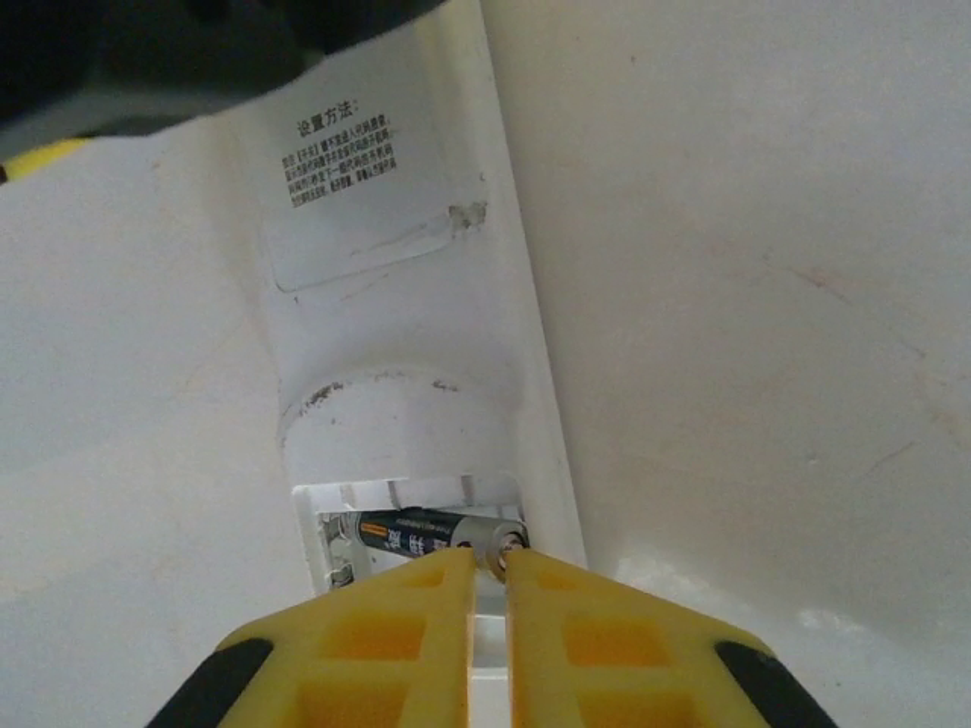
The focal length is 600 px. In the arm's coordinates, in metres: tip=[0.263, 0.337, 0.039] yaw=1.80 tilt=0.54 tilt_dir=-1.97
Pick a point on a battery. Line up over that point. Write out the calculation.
Battery: pixel (424, 531)
Where the gripper would land: (504, 563)
Gap right in the image ≈ -0.017 m
Gap up in the image ≈ 0.001 m
Image right, in the arm's axes = (cos(yaw), sin(yaw)) = (cos(1.80), sin(1.80)) = (-0.227, 0.974)
Image up, in the arm's axes = (-sin(yaw), cos(yaw)) = (-0.974, -0.227)
Move = gap right · image right + gap up · image up = -0.017 · (-0.227, 0.974) + 0.001 · (-0.974, -0.227) = (0.003, -0.017) m
Target = tip + move = (0.263, 0.337) + (0.003, -0.017) = (0.266, 0.320) m
Length of the move = √(0.003² + (-0.017)²) = 0.017 m
Already lined up (within 0.02 m)? 0.017 < 0.02, so yes
